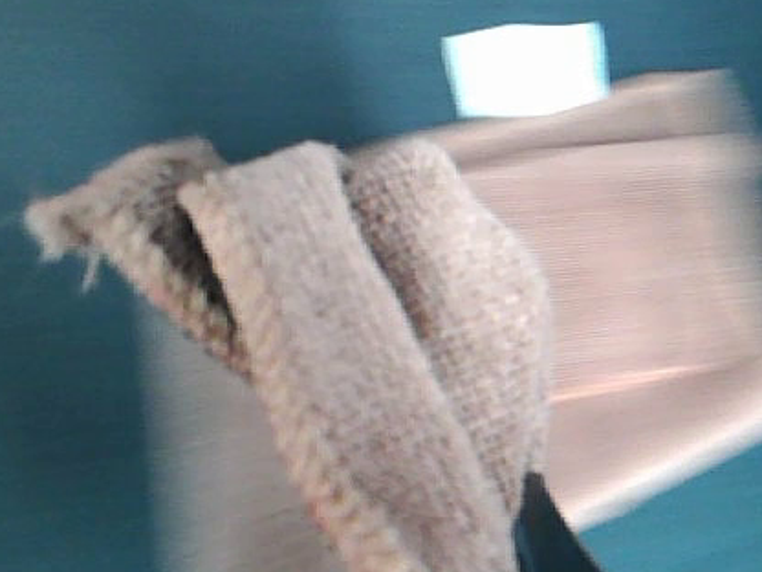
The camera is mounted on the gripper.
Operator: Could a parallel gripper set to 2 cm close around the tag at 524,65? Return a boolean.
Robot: False
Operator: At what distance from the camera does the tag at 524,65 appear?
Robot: Depth: 0.295 m.
